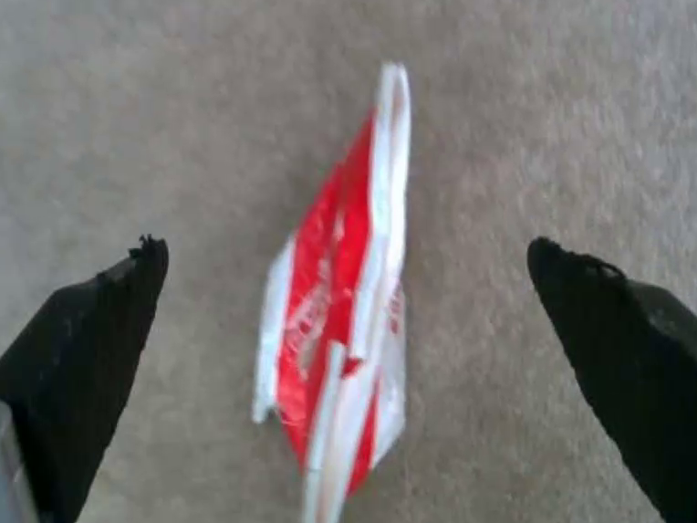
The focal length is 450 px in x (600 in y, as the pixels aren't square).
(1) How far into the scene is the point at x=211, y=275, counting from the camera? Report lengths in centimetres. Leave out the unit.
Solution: 24.9
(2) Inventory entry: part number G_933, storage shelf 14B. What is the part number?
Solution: The part number is G_933.
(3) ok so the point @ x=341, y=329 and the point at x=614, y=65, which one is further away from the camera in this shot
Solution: point at x=614, y=65
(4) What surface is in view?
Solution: A plain grey-brown, carpet-like surface
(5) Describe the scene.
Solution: A crumpled red and white item that looks like a plastic bag or wrapper lies on a plain grey-brown surface. Two dark gripper fingers reach in from the left and right edges, on either side of it. The image is somewhat blurry.
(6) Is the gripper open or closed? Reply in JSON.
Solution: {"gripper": "open"}
